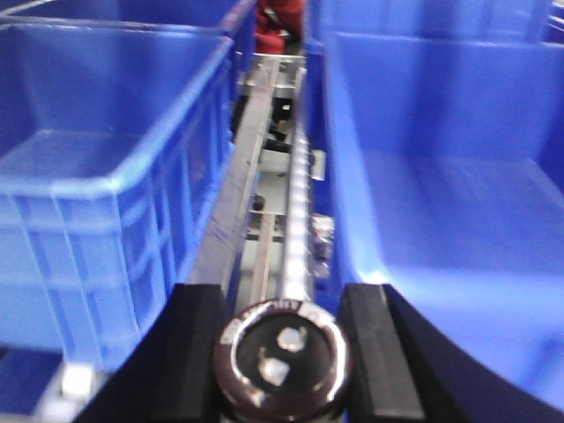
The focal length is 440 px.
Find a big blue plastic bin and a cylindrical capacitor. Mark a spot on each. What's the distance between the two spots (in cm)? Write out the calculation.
Big blue plastic bin: pixel (115, 116), depth ≈ 66.7 cm
Cylindrical capacitor: pixel (283, 365), depth ≈ 8.4 cm
Difference across the image ≈ 29.3 cm
Depth difference = 66.7 − 8.4 = 58.3 cm
Total distance = √(difference across the image² + depth difference²) = √(29.3² + 58.3²) = 65.2 cm
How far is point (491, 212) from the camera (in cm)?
54.0
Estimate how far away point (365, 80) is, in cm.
60.8
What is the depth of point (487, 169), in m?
0.621
